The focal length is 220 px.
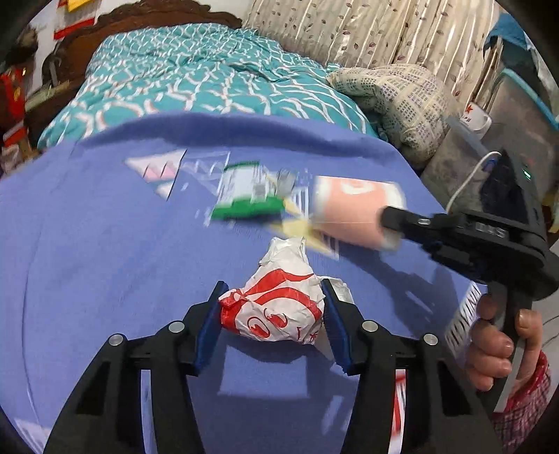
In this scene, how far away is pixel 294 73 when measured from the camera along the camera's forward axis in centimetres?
69.8

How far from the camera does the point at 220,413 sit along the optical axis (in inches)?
3.67

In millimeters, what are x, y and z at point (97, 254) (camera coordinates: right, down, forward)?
(-150, 17, 136)

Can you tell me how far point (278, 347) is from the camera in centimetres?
13.3

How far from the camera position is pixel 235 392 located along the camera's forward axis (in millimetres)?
106

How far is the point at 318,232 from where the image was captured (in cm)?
21.5

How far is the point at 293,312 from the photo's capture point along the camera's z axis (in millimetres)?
94

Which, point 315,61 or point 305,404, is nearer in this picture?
point 305,404

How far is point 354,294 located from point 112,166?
315 millimetres

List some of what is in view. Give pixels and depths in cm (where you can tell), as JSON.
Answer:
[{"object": "purple-blue cloth", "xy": [87, 262]}, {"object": "quilt", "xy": [196, 80], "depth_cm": 51.2}, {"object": "packet", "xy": [244, 195], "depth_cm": 20.2}, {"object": "cushion", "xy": [394, 101], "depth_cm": 45.2}, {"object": "crumpled wrapper", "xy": [275, 307], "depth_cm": 9.5}, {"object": "curtain", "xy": [367, 31]}]

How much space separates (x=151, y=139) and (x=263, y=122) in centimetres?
17.0

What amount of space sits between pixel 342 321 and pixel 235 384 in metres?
0.085

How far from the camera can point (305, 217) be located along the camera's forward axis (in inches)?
8.86

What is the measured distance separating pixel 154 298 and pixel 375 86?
696 millimetres

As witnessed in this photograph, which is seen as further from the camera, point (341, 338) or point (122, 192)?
point (122, 192)

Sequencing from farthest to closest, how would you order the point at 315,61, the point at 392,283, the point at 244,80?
1. the point at 315,61
2. the point at 244,80
3. the point at 392,283

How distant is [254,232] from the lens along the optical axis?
0.194 metres

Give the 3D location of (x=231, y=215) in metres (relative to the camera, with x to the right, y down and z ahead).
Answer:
(-0.039, -0.018, 0.194)
